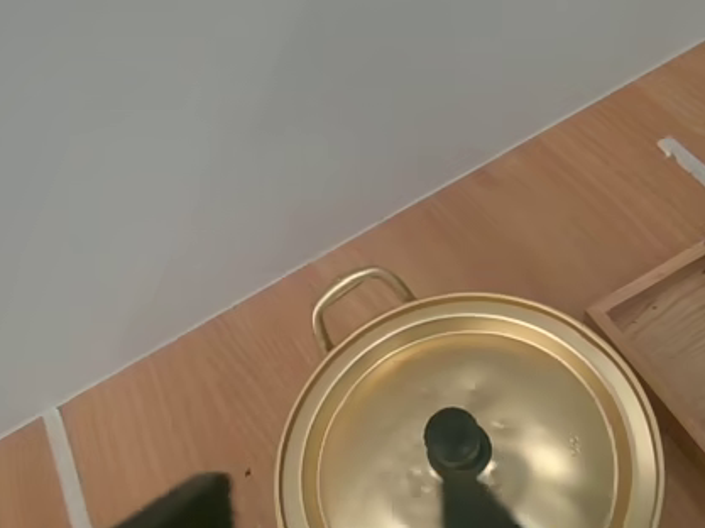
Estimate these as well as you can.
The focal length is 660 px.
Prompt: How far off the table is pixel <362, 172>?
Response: Its height is 2.0 inches.

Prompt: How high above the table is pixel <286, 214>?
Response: Its height is 2.0 inches.

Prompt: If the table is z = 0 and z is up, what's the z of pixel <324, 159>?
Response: Its height is 3.0 inches.

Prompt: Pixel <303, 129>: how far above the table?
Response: It's 4.0 inches up.

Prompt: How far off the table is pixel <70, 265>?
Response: Its height is 3.9 inches.

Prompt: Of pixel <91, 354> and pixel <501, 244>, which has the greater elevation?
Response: Pixel <91, 354> is higher.

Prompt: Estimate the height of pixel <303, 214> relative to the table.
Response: It's 1.7 inches up.

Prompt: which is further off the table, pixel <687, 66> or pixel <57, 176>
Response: It's pixel <57, 176>.

